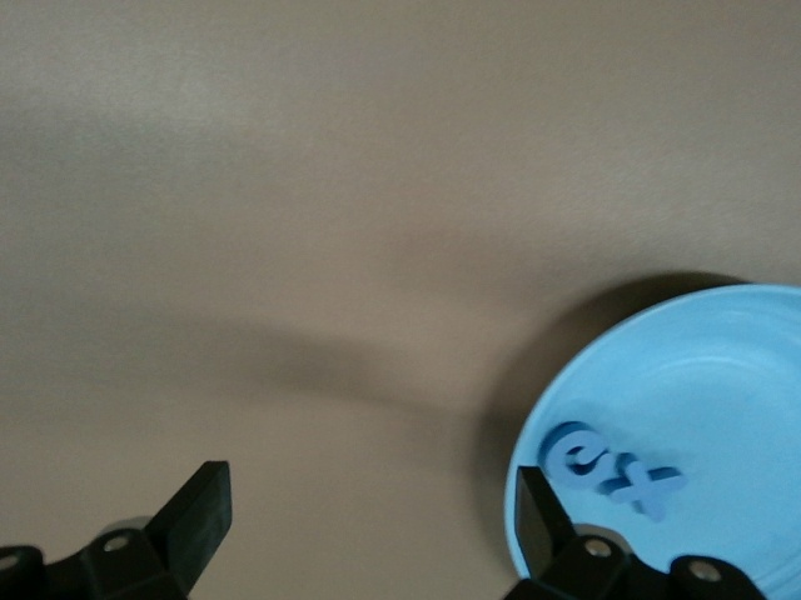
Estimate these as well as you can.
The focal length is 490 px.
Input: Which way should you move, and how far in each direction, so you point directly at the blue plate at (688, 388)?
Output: 14.7 cm to the right and 1.6 cm up.
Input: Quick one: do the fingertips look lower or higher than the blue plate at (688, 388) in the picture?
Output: Lower.
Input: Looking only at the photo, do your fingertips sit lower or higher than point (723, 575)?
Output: Higher.
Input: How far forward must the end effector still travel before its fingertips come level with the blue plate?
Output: 6.9 cm.
